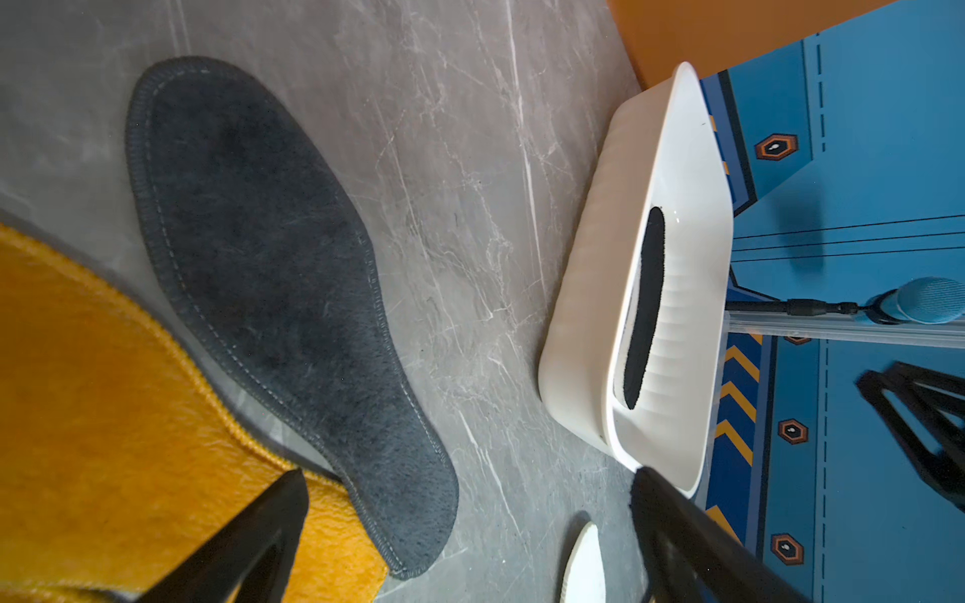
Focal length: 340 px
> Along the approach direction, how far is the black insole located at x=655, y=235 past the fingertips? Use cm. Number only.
34.5
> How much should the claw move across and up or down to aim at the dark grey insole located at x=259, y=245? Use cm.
9.1 to the left and 4.1 up
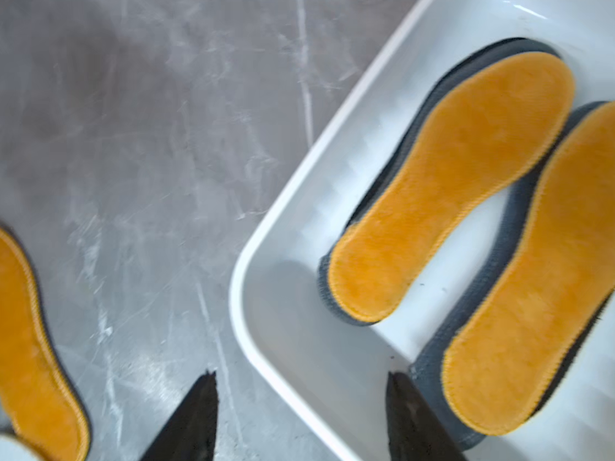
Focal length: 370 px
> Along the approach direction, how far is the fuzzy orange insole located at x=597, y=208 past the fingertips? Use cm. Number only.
15.7
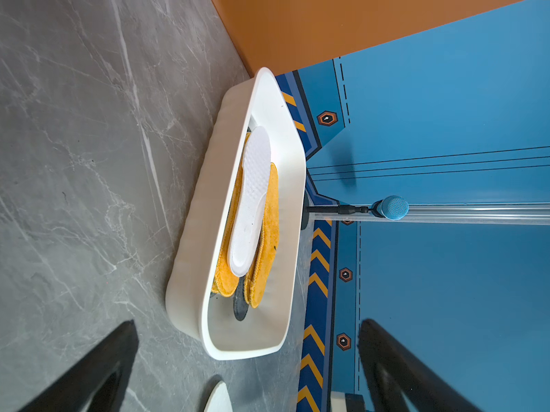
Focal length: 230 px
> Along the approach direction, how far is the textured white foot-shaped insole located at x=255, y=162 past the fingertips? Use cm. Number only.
27.1
